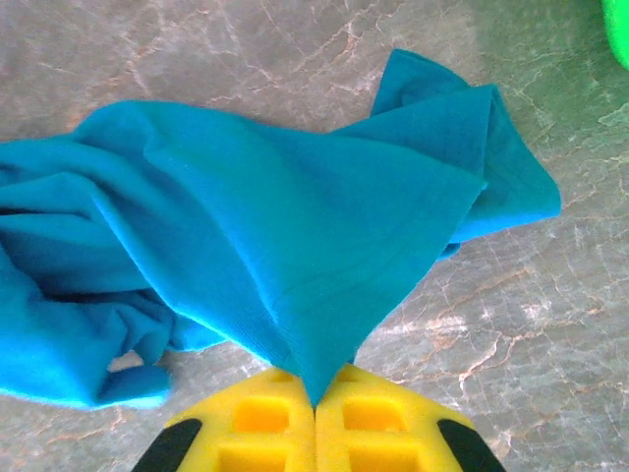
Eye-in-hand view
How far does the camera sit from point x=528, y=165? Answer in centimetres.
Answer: Maybe 19.7cm.
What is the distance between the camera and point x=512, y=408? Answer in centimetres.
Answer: I'd estimate 24.3cm.
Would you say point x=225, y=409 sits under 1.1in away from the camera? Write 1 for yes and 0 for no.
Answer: 0
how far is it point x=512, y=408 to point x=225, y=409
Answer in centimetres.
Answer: roughly 23.9cm
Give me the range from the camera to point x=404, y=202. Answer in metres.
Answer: It's roughly 0.174m from the lens.
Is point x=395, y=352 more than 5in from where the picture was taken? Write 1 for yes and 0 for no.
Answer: 1
